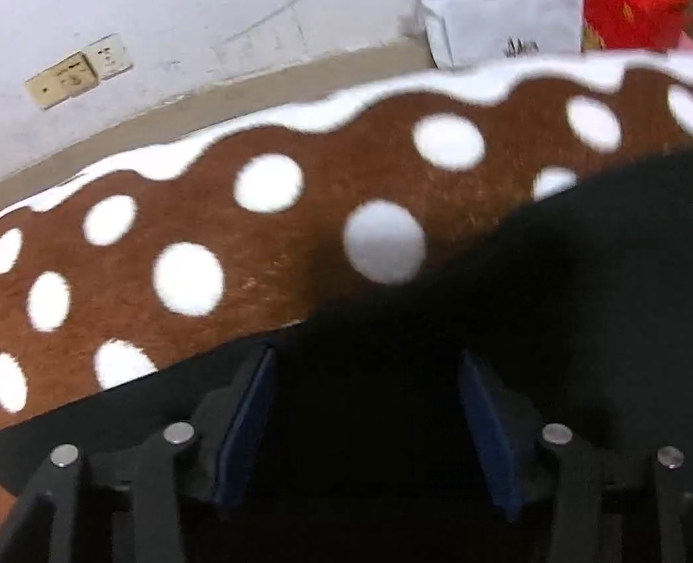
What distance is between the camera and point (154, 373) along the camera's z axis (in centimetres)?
11.8

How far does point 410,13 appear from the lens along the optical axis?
2.138 feet

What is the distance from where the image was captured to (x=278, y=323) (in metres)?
0.124

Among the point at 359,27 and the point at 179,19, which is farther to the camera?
the point at 359,27

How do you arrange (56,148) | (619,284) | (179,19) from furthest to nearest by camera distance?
(56,148) > (179,19) > (619,284)

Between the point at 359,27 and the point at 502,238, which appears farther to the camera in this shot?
the point at 359,27

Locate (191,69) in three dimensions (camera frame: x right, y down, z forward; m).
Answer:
(-0.312, -0.410, 0.688)

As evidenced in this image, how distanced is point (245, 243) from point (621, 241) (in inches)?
4.99

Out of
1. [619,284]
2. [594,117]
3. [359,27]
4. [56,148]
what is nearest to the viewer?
[619,284]

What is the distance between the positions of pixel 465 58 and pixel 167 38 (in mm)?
546

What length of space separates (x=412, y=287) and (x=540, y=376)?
0.047m

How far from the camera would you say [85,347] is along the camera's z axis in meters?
0.127

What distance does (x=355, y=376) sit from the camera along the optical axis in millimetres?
112

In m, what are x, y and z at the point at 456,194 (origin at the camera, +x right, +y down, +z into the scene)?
(0.036, -0.028, 0.129)

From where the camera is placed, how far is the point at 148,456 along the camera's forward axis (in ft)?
0.217

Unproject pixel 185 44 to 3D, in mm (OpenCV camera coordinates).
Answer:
(-312, -439, 635)

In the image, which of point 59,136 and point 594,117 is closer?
point 594,117

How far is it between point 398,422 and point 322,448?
0.87 inches

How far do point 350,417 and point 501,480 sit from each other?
1.93 inches

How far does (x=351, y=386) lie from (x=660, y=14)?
0.758 meters

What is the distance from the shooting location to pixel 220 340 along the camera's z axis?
124 millimetres

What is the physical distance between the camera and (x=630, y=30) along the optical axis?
48.2 centimetres

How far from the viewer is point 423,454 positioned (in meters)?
0.103
